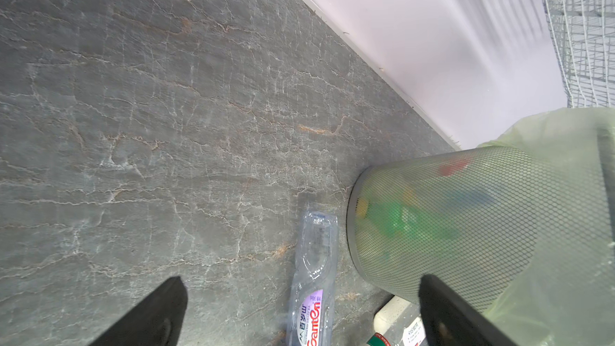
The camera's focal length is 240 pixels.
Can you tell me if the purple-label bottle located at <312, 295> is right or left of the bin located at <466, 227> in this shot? Left.
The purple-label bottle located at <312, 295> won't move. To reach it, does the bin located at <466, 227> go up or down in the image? Down.
